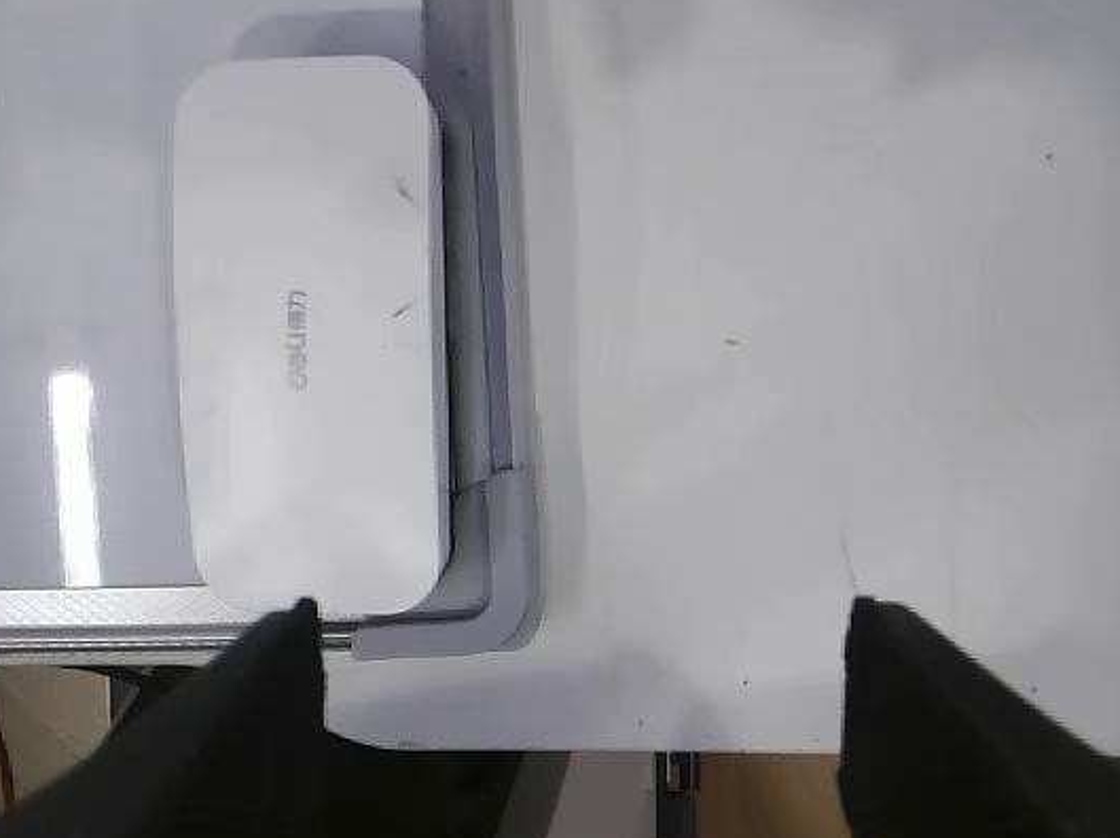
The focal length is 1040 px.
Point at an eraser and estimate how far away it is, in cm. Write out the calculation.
Pixel: (312, 337)
Endpoints: (173, 341), (442, 334)
Span in pixels = sqrt((442 - 173)**2 + (341 - 334)**2) = 269 px
Actual span ~ 6.4 cm
Depth = focal length * actual span / span in pixels = 1040 * 6.4 / 269 = 24.7 cm
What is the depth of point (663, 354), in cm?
27.9
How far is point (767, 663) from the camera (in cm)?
28.6
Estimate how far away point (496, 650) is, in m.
0.273
